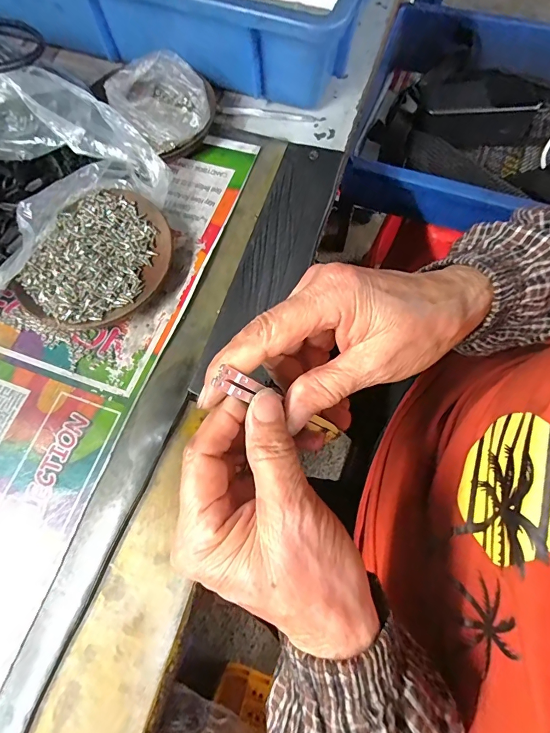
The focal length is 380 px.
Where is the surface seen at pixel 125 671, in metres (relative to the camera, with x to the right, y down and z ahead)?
(-0.080, 0.163, 0.203)

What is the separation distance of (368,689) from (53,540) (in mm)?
184

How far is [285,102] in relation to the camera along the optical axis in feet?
1.130

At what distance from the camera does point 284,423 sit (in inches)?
7.11

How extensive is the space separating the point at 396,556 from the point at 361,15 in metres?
0.508

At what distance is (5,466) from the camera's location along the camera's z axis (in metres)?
0.242

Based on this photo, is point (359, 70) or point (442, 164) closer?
point (359, 70)

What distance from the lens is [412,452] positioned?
0.313 m

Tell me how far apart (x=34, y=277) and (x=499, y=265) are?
29.9cm

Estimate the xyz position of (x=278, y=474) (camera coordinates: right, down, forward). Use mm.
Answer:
(1, 46, 163)

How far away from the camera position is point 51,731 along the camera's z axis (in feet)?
0.642

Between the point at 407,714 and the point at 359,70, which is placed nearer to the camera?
the point at 407,714

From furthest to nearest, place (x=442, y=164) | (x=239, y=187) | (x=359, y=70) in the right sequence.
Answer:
1. (x=442, y=164)
2. (x=359, y=70)
3. (x=239, y=187)

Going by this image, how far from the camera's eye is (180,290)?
0.279m

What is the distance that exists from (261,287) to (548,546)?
0.217m

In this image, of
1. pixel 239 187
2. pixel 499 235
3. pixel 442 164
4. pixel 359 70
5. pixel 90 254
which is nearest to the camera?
pixel 499 235

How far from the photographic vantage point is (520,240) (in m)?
0.220

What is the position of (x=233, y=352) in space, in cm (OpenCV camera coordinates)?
(-1.9, -0.6, 16.9)

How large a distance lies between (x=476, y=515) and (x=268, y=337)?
0.169 meters

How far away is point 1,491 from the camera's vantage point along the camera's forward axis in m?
0.237

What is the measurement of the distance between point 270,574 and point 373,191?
0.409m

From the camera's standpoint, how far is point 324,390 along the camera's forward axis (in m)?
0.184

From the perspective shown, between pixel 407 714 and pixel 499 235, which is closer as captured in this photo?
pixel 407 714
